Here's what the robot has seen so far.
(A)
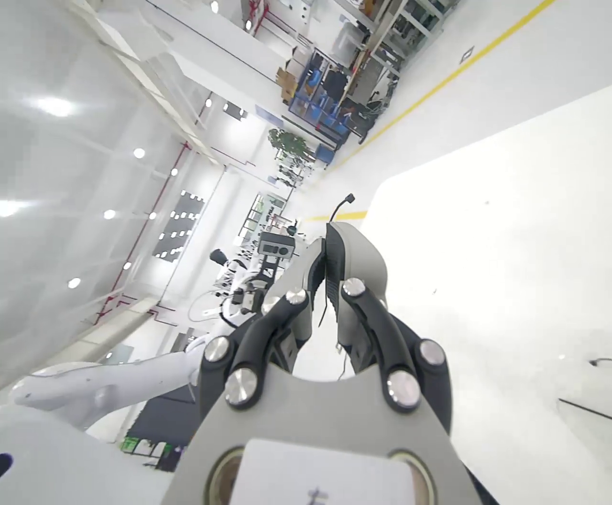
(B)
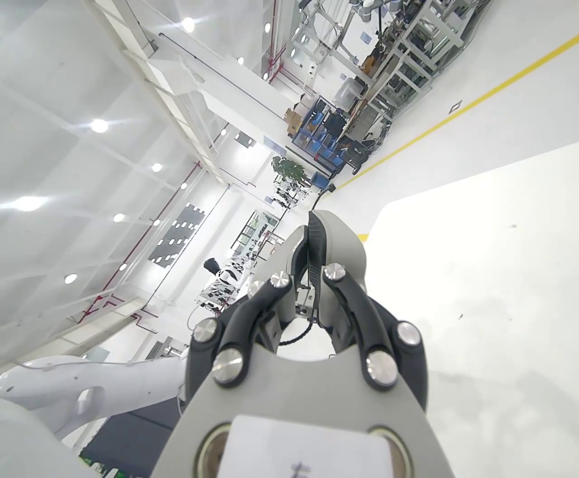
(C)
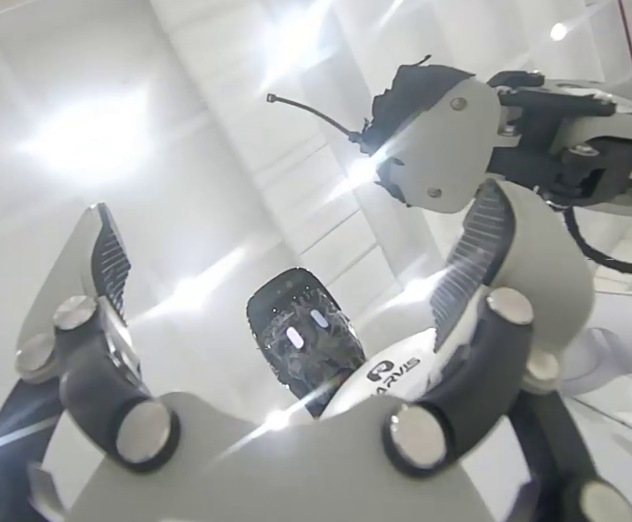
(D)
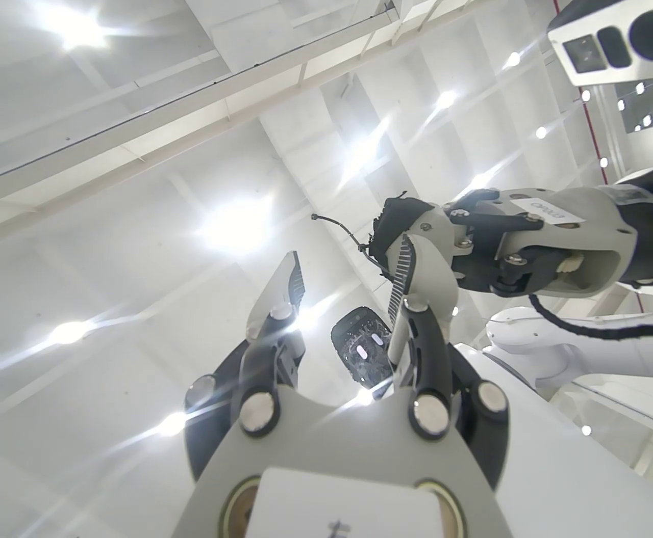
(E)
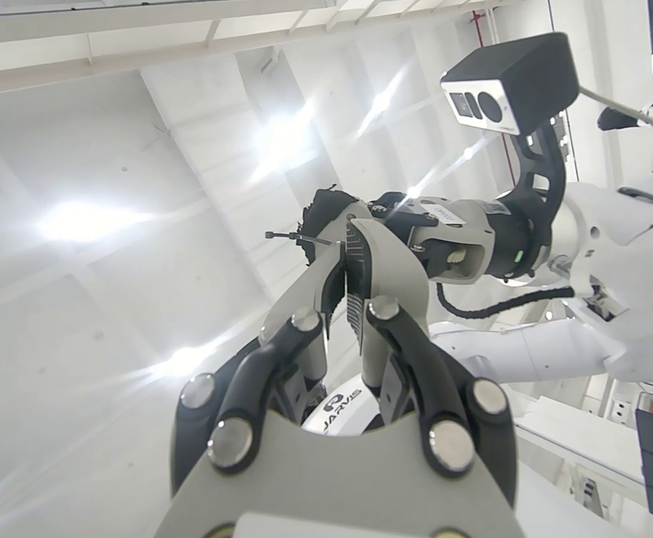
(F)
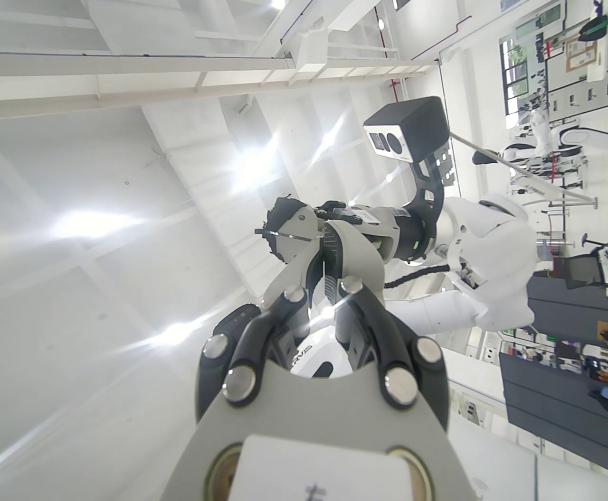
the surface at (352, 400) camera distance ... 6.0 cm
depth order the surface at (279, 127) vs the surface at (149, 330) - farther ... The surface at (279, 127)
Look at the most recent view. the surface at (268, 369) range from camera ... 6.9 cm
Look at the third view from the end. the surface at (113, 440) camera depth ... 215.3 cm
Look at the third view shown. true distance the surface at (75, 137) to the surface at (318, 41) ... 195.4 cm
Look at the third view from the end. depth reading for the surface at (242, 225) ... 240.9 cm
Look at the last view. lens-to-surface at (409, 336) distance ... 8.0 cm
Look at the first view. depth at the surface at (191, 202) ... 726.3 cm
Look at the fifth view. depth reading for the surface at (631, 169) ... 413.7 cm
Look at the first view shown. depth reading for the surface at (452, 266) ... 43.7 cm
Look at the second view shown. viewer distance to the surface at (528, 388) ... 27.2 cm
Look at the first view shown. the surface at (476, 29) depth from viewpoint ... 204.1 cm
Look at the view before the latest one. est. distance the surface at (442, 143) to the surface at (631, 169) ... 305.3 cm
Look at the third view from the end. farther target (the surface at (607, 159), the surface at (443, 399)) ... The surface at (607, 159)
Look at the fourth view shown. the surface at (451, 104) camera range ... 309.2 cm
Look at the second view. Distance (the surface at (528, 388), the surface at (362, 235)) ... 228.7 cm
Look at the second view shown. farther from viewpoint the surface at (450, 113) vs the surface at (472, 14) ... The surface at (472, 14)
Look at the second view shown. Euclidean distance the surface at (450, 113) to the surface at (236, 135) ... 710.0 cm
